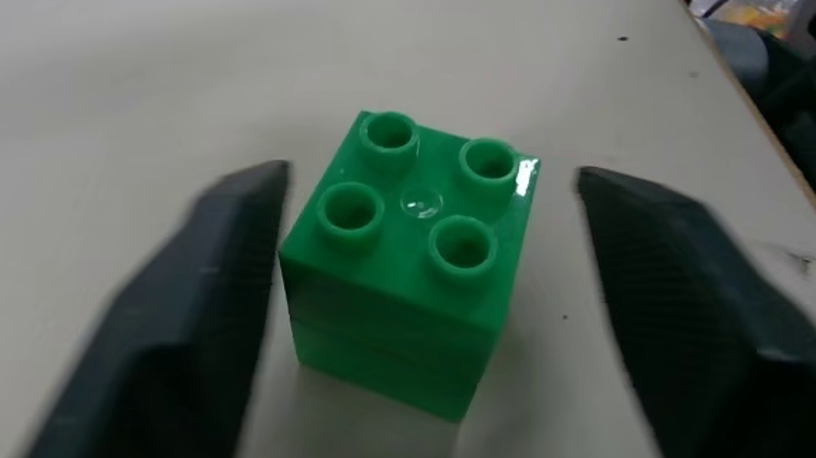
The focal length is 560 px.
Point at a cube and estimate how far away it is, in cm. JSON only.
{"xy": [399, 252], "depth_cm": 8.5}
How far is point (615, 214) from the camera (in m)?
0.091
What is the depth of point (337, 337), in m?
0.096
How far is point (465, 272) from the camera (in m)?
0.079
